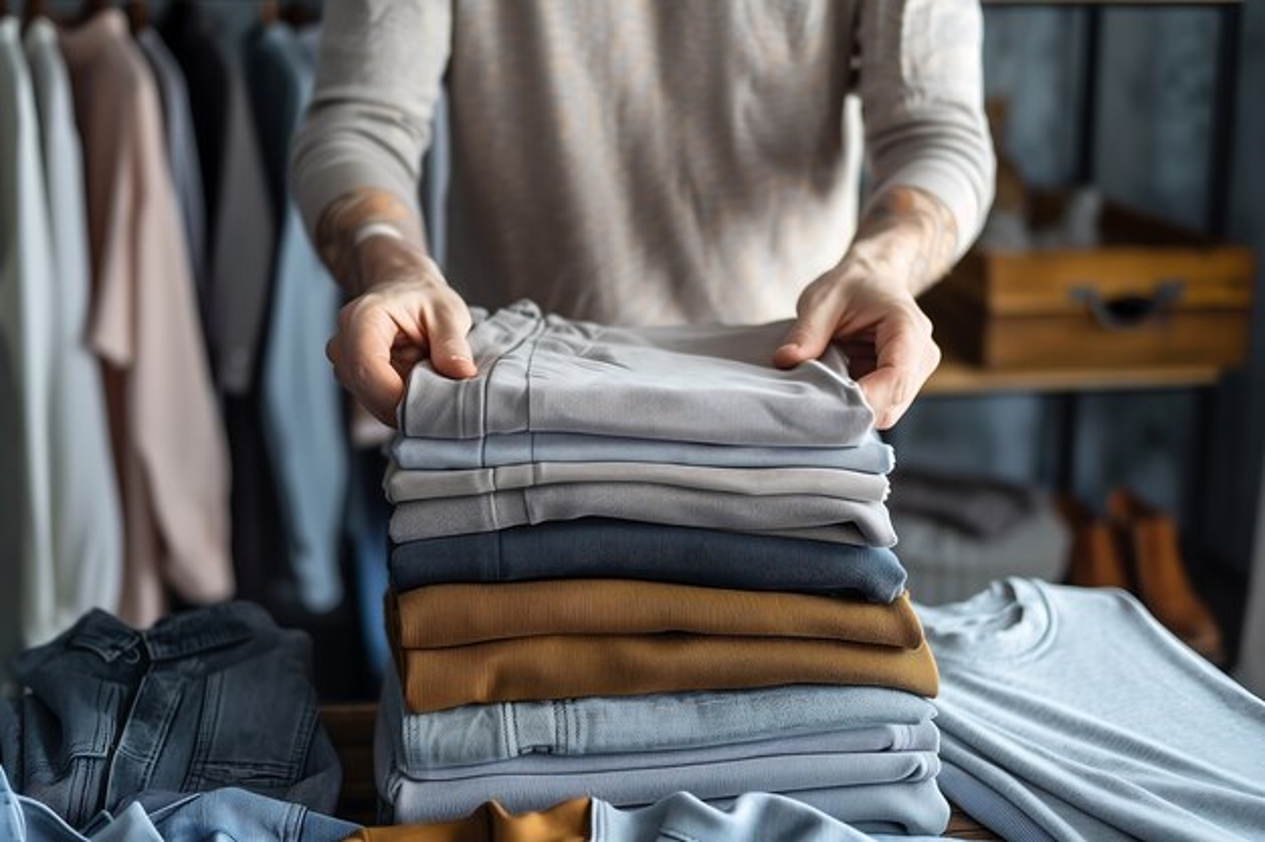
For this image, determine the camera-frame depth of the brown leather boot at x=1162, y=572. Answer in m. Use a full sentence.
Along the camera's viewing axis, the brown leather boot at x=1162, y=572 is 2.90 m out.

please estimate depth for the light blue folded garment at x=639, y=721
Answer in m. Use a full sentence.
The light blue folded garment at x=639, y=721 is at a depth of 1.41 m.

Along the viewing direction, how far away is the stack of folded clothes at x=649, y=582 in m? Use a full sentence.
The camera sees the stack of folded clothes at x=649, y=582 at a depth of 1.42 m.

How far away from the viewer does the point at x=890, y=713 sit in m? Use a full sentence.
The depth of the point at x=890, y=713 is 1.42 m.

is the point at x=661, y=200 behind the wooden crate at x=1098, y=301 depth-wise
No.

